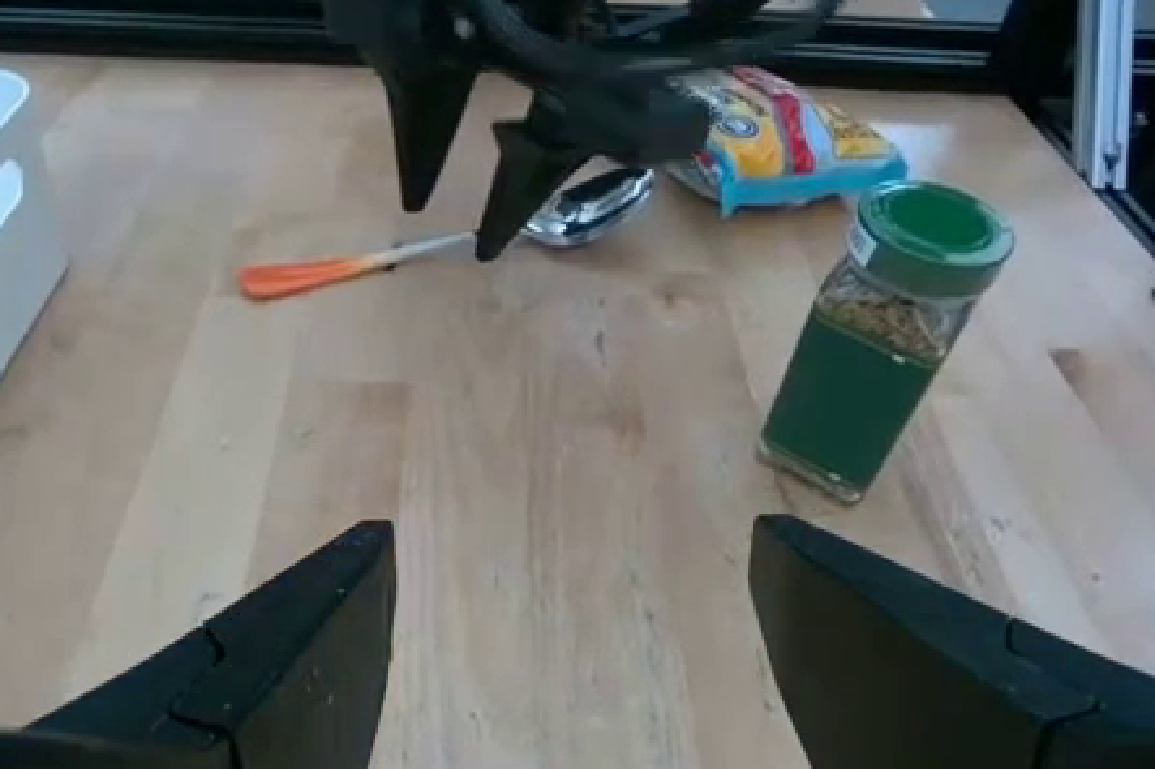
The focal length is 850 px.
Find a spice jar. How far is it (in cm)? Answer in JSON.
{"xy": [932, 241], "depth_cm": 24.5}
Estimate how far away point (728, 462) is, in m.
0.320
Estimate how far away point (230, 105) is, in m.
0.493
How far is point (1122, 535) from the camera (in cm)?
30.3
